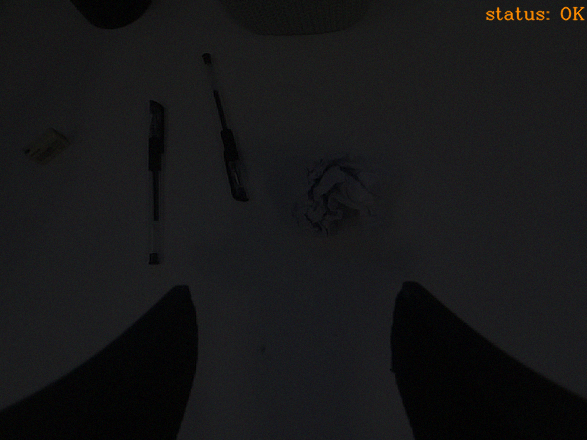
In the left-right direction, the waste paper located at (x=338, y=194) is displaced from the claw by 3.8 cm to the right.
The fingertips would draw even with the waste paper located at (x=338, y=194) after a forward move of 19.5 cm.
